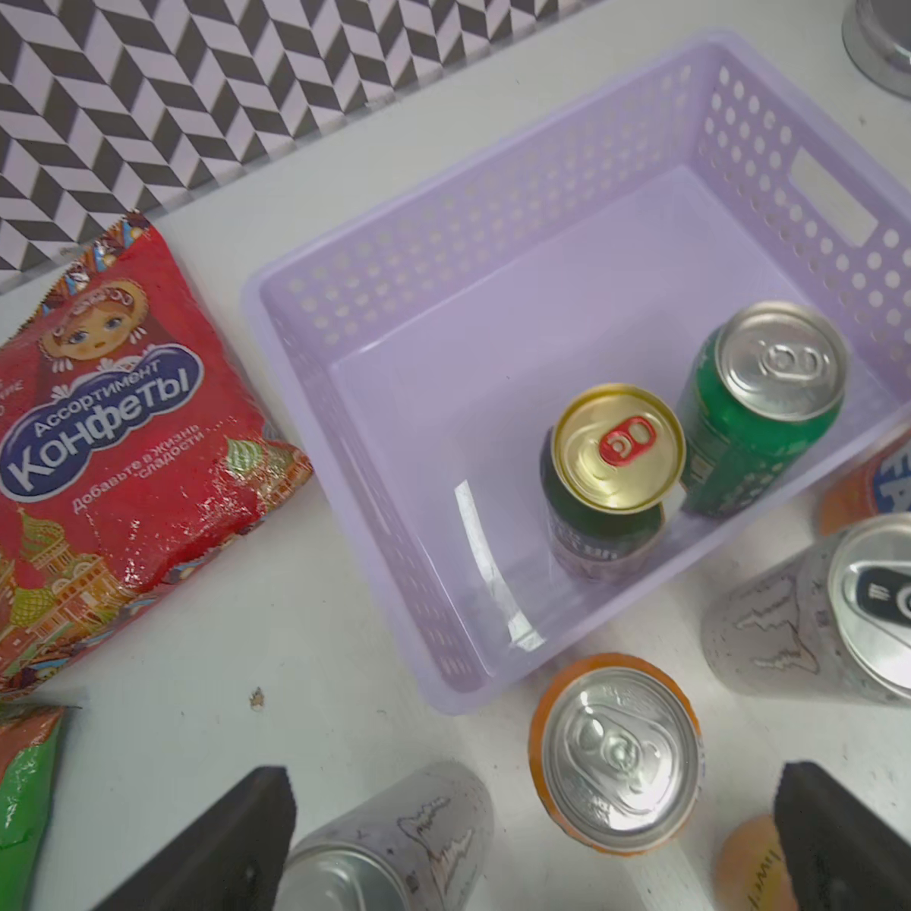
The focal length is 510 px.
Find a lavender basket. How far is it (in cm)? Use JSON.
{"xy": [553, 273], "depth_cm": 37.9}
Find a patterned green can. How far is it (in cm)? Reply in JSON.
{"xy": [761, 400], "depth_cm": 21.8}
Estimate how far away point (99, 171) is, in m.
0.40
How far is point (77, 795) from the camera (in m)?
0.29
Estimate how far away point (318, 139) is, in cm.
46.1
